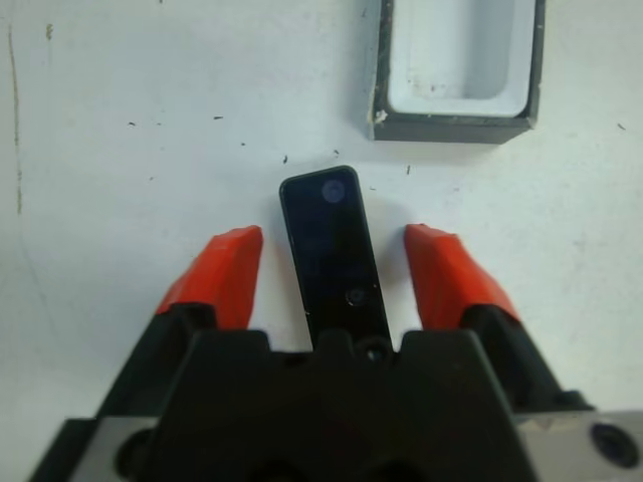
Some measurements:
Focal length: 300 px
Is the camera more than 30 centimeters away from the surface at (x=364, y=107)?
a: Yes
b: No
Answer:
b
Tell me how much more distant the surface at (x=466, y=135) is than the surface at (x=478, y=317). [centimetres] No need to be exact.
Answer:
3 centimeters.
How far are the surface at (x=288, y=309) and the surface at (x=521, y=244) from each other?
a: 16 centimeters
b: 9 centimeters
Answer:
b
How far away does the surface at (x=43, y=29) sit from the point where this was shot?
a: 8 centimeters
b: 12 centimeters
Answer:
b
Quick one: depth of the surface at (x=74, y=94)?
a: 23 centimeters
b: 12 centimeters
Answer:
b
